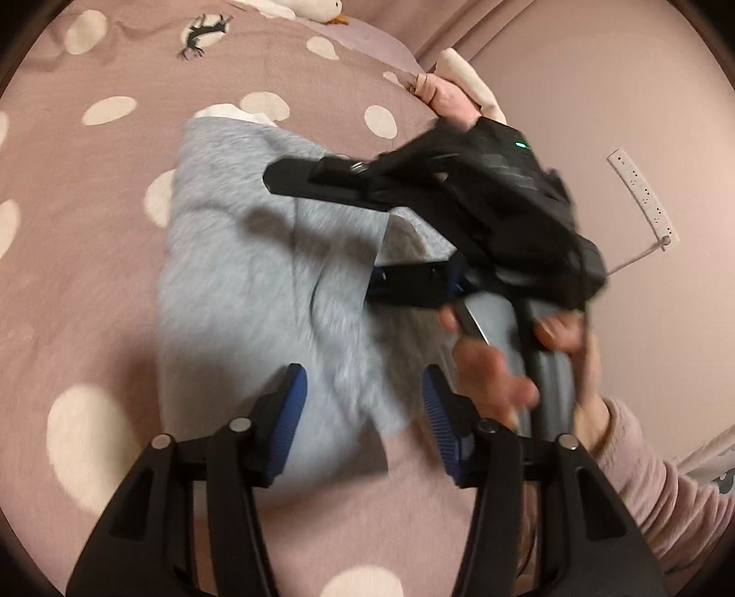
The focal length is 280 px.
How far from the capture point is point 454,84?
17.45 inches

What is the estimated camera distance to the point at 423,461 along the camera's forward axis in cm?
17.2

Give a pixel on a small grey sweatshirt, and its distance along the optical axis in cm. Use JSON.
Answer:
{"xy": [238, 257], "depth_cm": 15.0}

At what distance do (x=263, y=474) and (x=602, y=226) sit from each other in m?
1.189

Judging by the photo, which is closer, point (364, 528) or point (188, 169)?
point (364, 528)

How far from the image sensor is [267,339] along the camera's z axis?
0.463 feet

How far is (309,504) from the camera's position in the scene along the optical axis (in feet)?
0.395

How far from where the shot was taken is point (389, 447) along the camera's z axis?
164mm

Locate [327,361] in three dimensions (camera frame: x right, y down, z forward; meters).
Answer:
(-0.023, 0.035, 0.156)

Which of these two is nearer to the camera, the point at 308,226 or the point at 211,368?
the point at 211,368

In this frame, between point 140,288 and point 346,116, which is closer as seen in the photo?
point 140,288

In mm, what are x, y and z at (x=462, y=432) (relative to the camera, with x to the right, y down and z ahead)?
(30, 42, 78)

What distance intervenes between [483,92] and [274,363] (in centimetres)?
60.8

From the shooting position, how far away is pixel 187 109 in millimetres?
202

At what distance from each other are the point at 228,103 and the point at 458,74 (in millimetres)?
458

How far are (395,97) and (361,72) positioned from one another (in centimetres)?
7.9

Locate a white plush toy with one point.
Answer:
(313, 7)

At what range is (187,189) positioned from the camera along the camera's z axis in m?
0.155

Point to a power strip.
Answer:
[643, 197]

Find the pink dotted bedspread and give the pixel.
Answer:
(91, 229)

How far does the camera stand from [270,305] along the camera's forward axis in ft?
0.489
